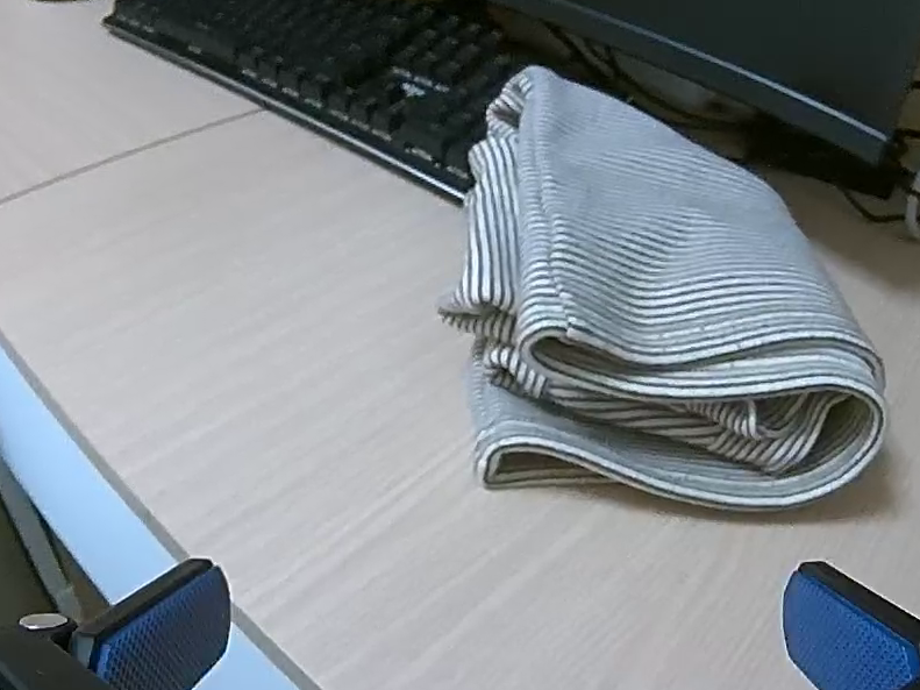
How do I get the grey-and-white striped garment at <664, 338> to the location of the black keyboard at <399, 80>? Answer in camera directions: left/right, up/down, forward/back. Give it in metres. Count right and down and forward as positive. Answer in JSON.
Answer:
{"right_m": -0.122, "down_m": -0.167, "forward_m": 0.215}
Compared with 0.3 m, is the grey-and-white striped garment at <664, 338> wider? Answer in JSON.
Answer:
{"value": false}
